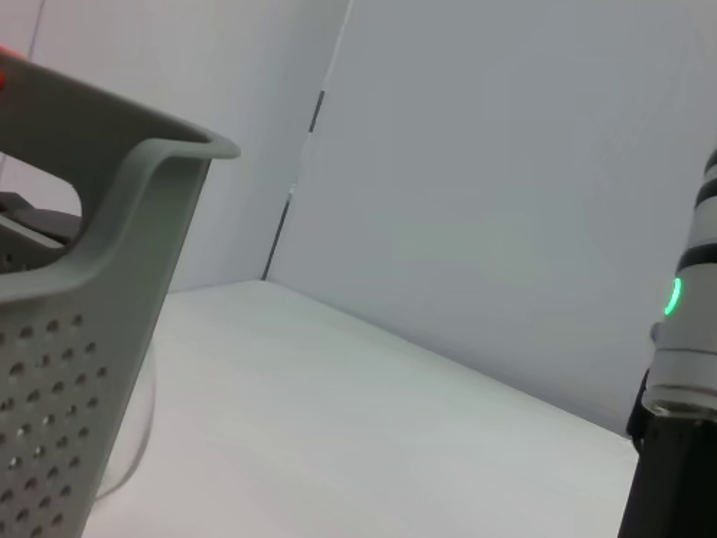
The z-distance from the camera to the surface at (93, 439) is 27.4 centimeters.
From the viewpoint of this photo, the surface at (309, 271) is 89.1 centimeters away.
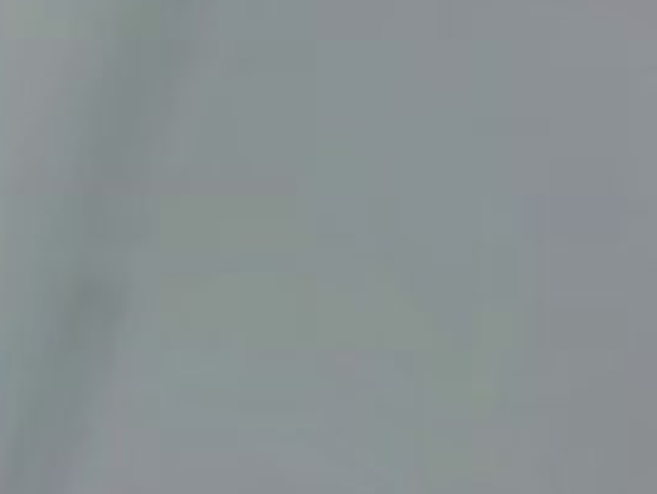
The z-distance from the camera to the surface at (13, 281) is 66.6 centimeters.
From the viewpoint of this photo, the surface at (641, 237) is 77.0 centimeters away.
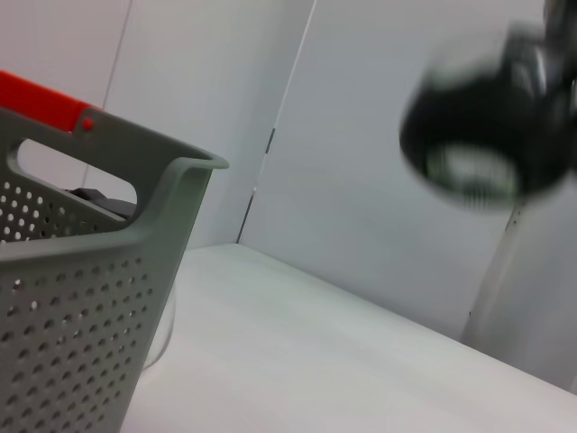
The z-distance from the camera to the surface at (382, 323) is 75.0 centimeters.
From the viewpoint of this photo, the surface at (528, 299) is 78.1 centimeters away.
